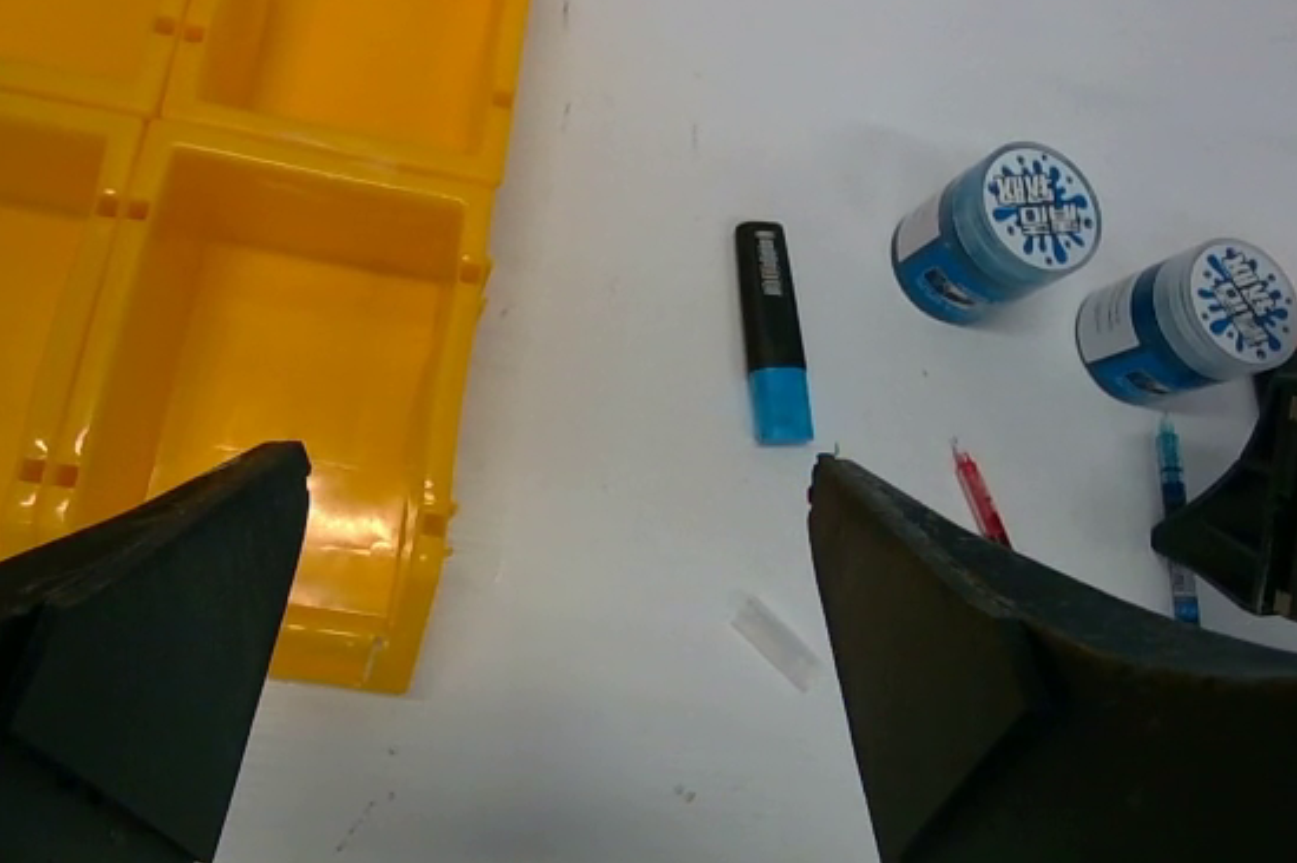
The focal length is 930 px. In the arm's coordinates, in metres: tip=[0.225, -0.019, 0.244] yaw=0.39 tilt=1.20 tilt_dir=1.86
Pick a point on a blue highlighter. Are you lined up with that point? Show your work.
Blue highlighter: at (765, 277)
Going straight down, the gripper lands at: (447, 563)
Error right in the image ≈ 0.144 m
Error up in the image ≈ 0.139 m
Image right, in the arm's axes = (cos(yaw), sin(yaw)) = (cos(0.39), sin(0.39)) = (0.925, 0.380)
Image up, in the arm's axes = (-sin(yaw), cos(yaw)) = (-0.380, 0.925)
Move = error right · image right + error up · image up = 0.144 · (0.925, 0.380) + 0.139 · (-0.380, 0.925) = (0.080, 0.183) m
New position = tip + move = (0.225, -0.019) + (0.080, 0.183) = (0.305, 0.164) m
Distance to move = √(0.080² + 0.183²) = 0.200 m
Lined up (within 0.02 m)? 0.200 ≥ 0.02, so no
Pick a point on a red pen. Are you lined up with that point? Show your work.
Red pen: at (970, 482)
Going straight down, the gripper lands at: (447, 563)
Error right in the image ≈ 0.249 m
Error up in the image ≈ 0.050 m
Image right, in the arm's axes = (cos(yaw), sin(yaw)) = (cos(0.39), sin(0.39)) = (0.925, 0.380)
Image up, in the arm's axes = (-sin(yaw), cos(yaw)) = (-0.380, 0.925)
Move = error right · image right + error up · image up = 0.249 · (0.925, 0.380) + 0.050 · (-0.380, 0.925) = (0.211, 0.141) m
New position = tip + move = (0.225, -0.019) + (0.211, 0.141) = (0.436, 0.122) m
Distance to move = √(0.211² + 0.141²) = 0.254 m
Lined up (within 0.02 m)? 0.254 ≥ 0.02, so no
